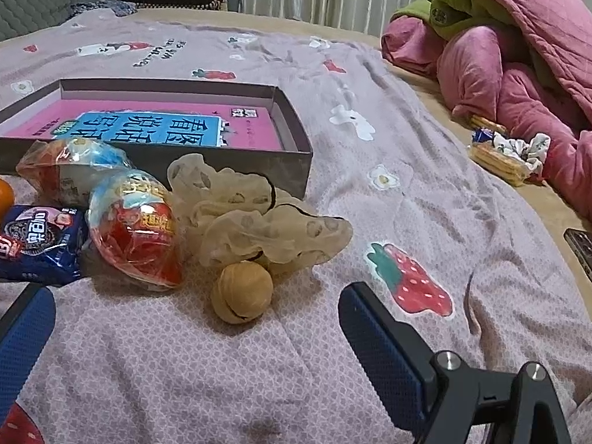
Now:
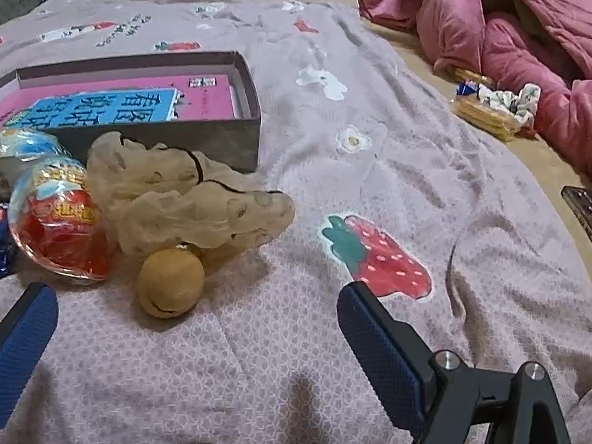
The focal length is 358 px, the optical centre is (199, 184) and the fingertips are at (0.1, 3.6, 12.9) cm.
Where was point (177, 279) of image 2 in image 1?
[253, 289]
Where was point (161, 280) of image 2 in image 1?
[240, 289]
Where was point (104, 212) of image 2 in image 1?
[187, 225]
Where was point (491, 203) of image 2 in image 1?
[503, 240]
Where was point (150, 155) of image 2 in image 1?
[230, 177]
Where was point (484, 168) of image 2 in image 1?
[498, 210]
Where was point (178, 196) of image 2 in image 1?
[258, 216]
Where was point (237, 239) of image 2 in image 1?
[301, 257]
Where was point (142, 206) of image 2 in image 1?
[225, 222]
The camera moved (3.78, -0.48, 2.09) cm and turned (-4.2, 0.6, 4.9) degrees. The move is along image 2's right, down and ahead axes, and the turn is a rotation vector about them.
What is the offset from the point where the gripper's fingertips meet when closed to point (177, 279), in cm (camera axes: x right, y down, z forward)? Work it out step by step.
Same point in image 1: (253, 289)
Lens distortion: small
With the camera's turn undone = (253, 289) rotated by (4.2, -0.6, -4.9) degrees = (256, 256)
Shift in x = 256 - 177 = 79 px
Pixels from centre = 256 - 199 = 57 px
Depth = (focal length * move right - pixels from centre * move ahead) / shift = (358 * 3.78 - 57 * 2.09) / 79 = (1353.24 - 119.13) / 79 = 1234.11 / 79 = 15.6 cm
Right of the camera ~ -1.0 cm
Down from the camera ~ 4.3 cm
From the fingertips = (right, down, depth) - fingertips = (-1.0, 4.3, 15.6) - (0.1, 3.6, 12.9) = (-1.1, 0.7, 2.7) cm
Between the fingers? no
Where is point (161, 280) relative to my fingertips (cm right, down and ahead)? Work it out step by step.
Same point in image 1: (240, 289)
Lens distortion: small
With the camera's turn undone = (240, 289) rotated by (4.2, -0.6, -4.9) degrees = (243, 257)
Shift in x = 243 - 161 = 82 px
Pixels from centre = 243 - 199 = 44 px
Depth = (focal length * move right - pixels from centre * move ahead) / shift = (358 * 3.78 - 44 * 2.09) / 82 = (1353.24 - 91.96) / 82 = 1261.28 / 82 = 15.4 cm
Right of the camera = (x - centre x) * depth / focal length = (161 - 199) * 15.4 / 358 = -1.6 cm
Down from the camera = (y - centre y) * depth / focal length = (280 - 184) * 15.4 / 358 = 4.1 cm
From the fingertips = (right, down, depth) - fingertips = (-1.6, 4.1, 15.4) - (0.1, 3.6, 12.9) = (-1.7, 0.5, 2.5) cm
Between the fingers? no
